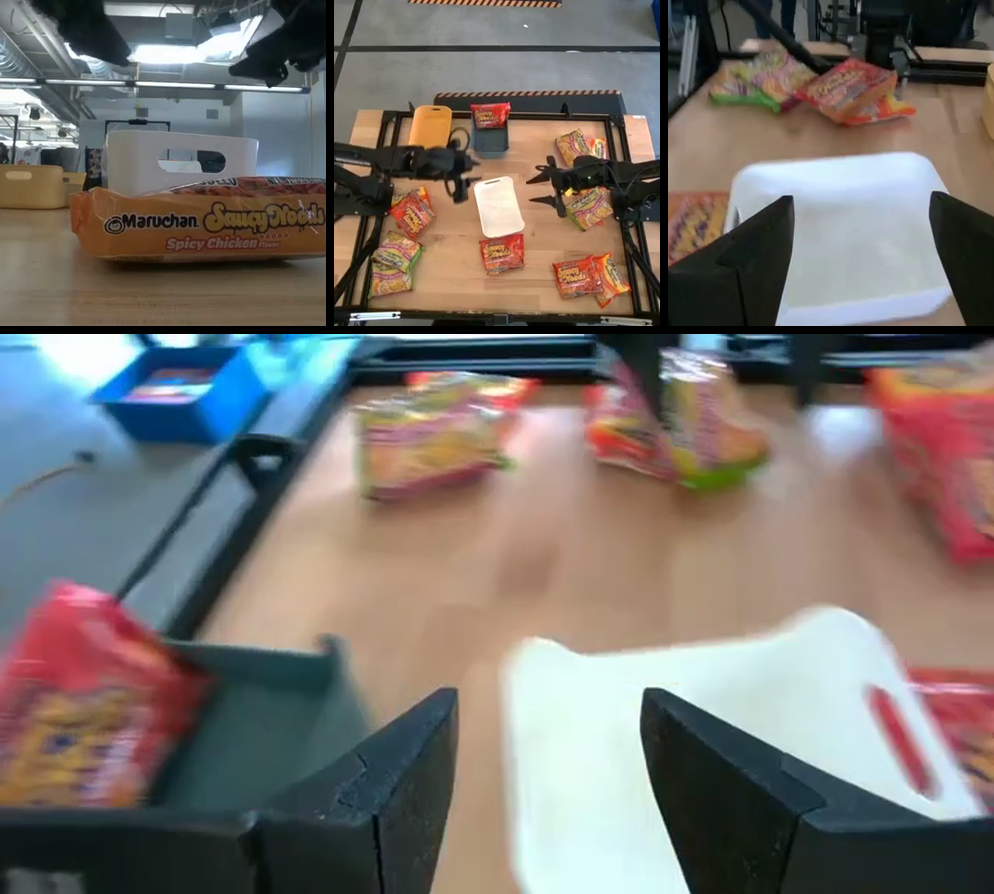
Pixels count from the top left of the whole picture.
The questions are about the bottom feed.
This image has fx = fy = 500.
the red packet @ 93,716 L/R: left
the red packet @ 93,716 vertical misalignment, end effector frame (cm): down 10.4
TCP to the red packet @ 93,716 along tool axis (cm): 16.8
